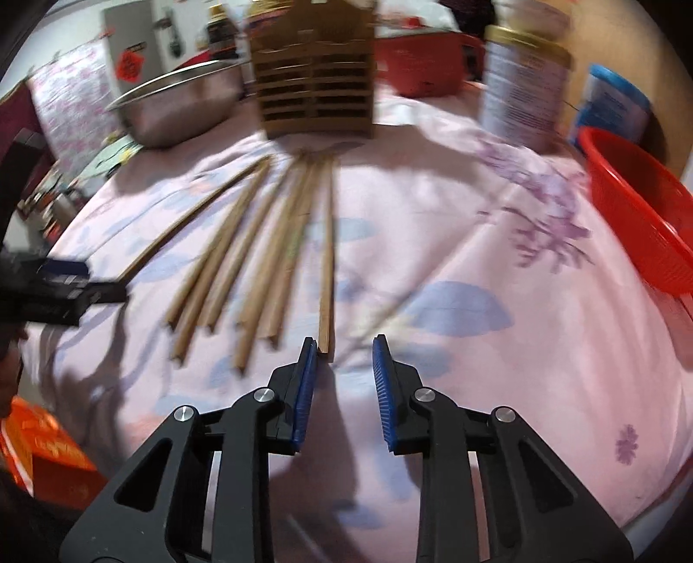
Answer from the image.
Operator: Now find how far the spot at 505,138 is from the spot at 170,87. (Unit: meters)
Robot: 0.468 m
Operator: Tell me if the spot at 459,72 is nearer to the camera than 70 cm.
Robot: yes
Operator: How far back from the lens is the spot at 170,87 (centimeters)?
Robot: 23.0 cm
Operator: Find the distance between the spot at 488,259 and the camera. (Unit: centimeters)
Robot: 16.1 cm
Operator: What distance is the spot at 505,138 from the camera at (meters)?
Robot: 0.288 m
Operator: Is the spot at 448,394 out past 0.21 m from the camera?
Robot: no
